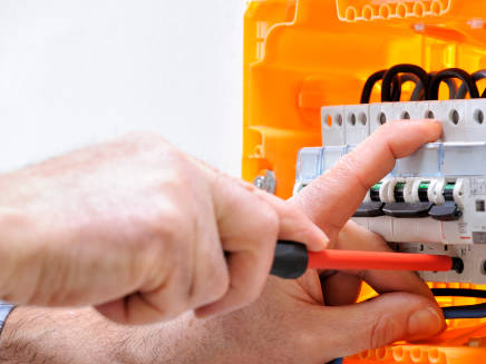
Roughly how far is the white plastic terminal strip located at 444,111 from the screwdriver located at 353,261 in the actual scene? 14.2 centimetres
Camera distance of the white plastic terminal strip located at 444,111? 73.3 centimetres
In this picture, how far from the camera is the screwdriver? 64.1 centimetres
